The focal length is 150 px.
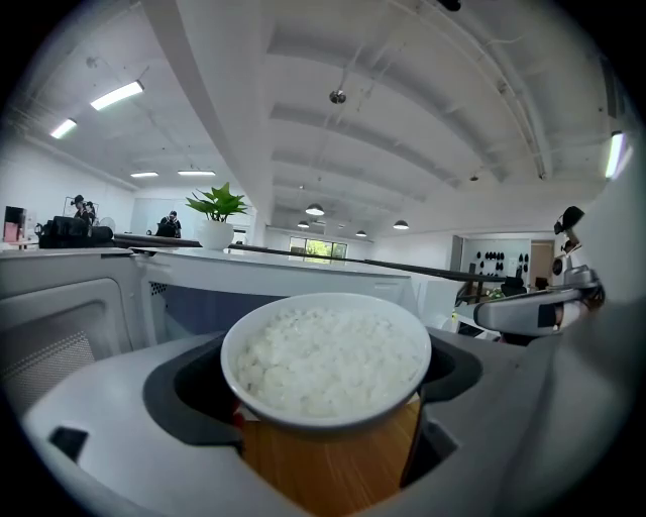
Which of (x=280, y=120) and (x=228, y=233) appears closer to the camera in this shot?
(x=228, y=233)

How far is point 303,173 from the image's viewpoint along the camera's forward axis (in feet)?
14.052

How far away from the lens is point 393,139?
109.88 inches

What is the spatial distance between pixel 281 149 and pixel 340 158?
1.614 m

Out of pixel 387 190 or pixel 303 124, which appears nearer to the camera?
pixel 303 124

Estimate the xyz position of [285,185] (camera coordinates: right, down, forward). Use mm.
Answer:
(-1354, -2545, 4955)

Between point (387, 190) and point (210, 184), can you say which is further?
point (387, 190)

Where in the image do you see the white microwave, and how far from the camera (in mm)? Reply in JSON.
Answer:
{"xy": [294, 276], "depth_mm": 157}

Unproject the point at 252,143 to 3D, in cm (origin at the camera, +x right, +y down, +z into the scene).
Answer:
(-120.1, -193.4, 209.0)

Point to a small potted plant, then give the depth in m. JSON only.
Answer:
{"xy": [217, 217], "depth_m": 0.210}

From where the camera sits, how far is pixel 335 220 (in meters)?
6.491

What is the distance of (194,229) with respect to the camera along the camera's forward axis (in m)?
3.628

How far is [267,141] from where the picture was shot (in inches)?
112.02

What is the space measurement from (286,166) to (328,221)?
3.014 meters

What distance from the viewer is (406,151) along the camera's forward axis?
309.6 cm

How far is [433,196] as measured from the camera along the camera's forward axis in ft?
15.140

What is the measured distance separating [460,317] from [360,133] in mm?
3739

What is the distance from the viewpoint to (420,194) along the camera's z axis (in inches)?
186.06

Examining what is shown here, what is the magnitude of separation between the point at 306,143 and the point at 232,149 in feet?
7.667
